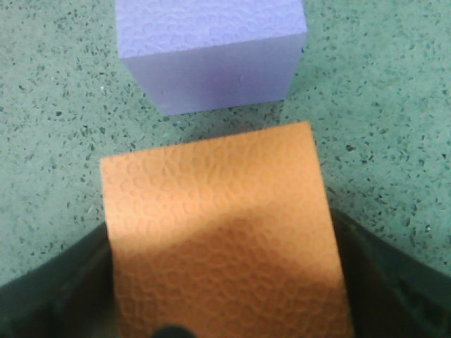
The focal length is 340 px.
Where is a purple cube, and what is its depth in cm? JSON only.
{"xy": [206, 54], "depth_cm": 11.5}
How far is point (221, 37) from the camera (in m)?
0.114
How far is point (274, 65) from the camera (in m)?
0.127
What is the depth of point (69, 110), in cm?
17.6
